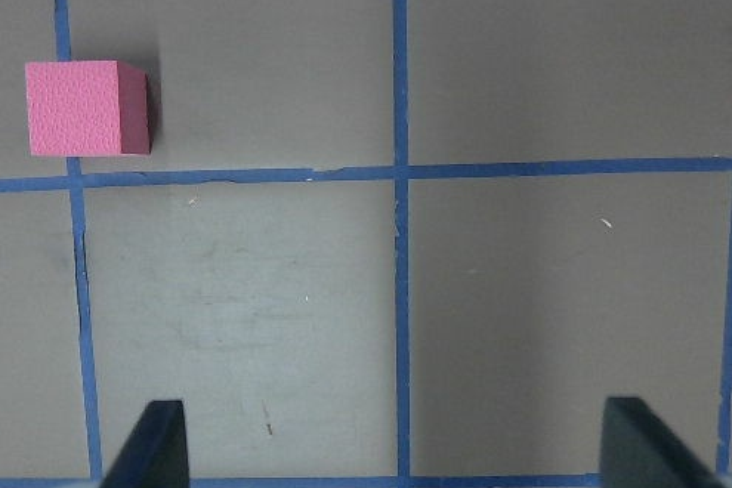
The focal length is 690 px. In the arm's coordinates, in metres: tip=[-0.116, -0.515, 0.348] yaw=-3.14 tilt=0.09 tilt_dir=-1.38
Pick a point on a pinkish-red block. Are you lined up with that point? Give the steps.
Pinkish-red block: at (87, 108)
Spot straight below the gripper: (378, 239)
Error right in the image ~ -0.185 m
Error up in the image ~ 0.092 m
Image right, in the arm's axes = (cos(yaw), sin(yaw)) = (cos(-3.14), sin(-3.14)) = (-1.000, -0.002)
Image up, in the arm's axes = (-sin(yaw), cos(yaw)) = (0.002, -1.000)
Move = error right * image right + error up * image up = -0.185 * (-1.000, -0.002) + 0.092 * (0.002, -1.000) = (0.185, -0.092) m
Goal = tip + move = (-0.116, -0.515) + (0.185, -0.092) = (0.069, -0.607) m
Length of the move = sqrt(0.185**2 + (-0.092)**2) = 0.207 m
Lined up (within 0.02 m)? 0.207 >= 0.02, so no
